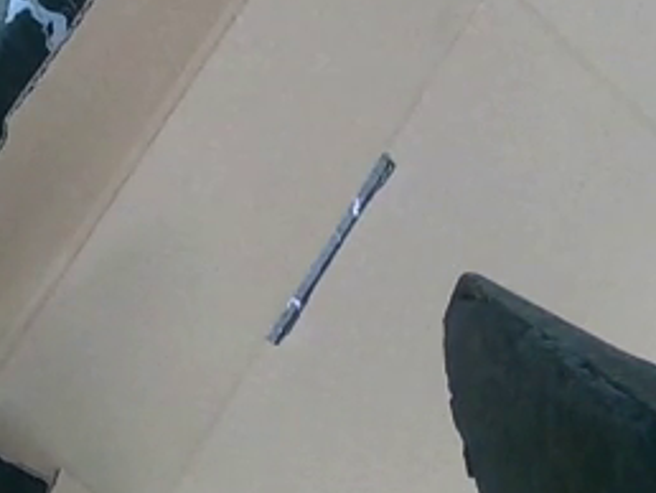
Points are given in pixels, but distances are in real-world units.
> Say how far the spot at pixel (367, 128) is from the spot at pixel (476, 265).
About 5.5 cm.
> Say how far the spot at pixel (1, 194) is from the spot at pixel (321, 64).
About 10.8 cm.
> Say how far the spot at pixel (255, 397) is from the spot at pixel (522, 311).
About 15.3 cm.
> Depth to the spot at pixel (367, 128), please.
About 27.6 cm.
